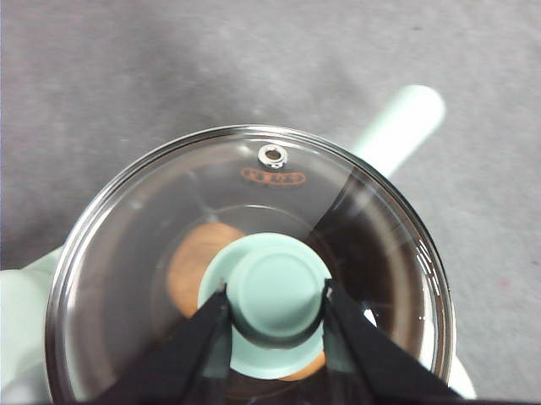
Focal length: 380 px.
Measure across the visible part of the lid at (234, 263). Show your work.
True size ≈ 16.1 cm
Edge pixels: (58, 263), (439, 263)
Size in the image = 439 − 58 = 381 px
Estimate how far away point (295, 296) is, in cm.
11.2
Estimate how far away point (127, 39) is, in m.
0.353
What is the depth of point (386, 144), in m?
0.220
